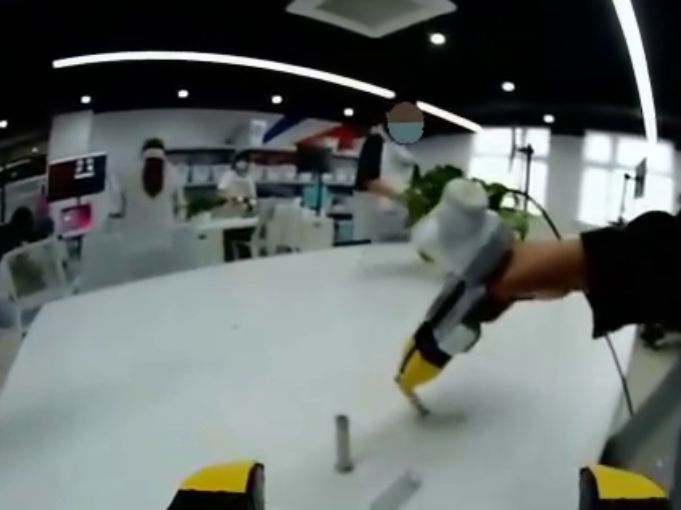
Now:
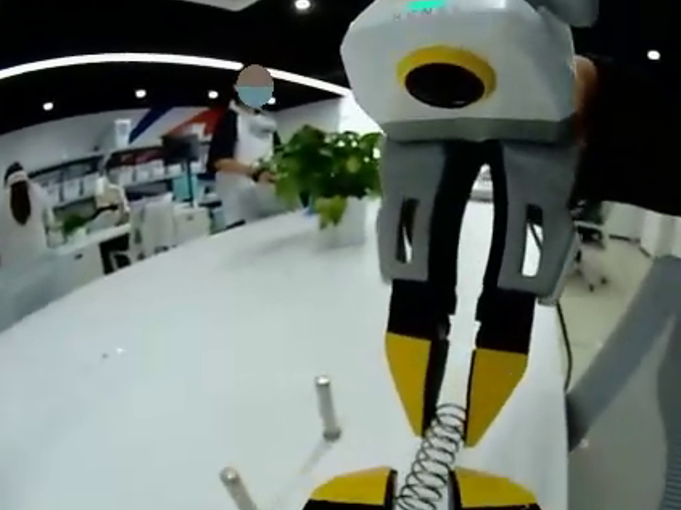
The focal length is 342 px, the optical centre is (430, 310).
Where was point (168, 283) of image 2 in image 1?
[296, 282]
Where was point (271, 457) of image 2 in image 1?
[368, 427]
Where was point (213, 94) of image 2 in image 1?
[348, 111]
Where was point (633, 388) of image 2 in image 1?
[657, 436]
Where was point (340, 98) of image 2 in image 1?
[473, 135]
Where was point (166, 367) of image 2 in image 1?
[292, 348]
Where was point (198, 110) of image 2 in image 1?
[332, 124]
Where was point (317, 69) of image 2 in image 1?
[453, 104]
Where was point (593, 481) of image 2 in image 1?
hidden
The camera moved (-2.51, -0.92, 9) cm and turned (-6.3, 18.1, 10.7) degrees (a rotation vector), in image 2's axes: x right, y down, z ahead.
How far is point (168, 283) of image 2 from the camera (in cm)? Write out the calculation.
In image 1: (296, 282)
Lens distortion: too large to triangulate
Depth ≈ 61.7 cm
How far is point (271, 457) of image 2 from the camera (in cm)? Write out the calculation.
In image 1: (368, 427)
Lens distortion: too large to triangulate
Depth ≈ 22.9 cm
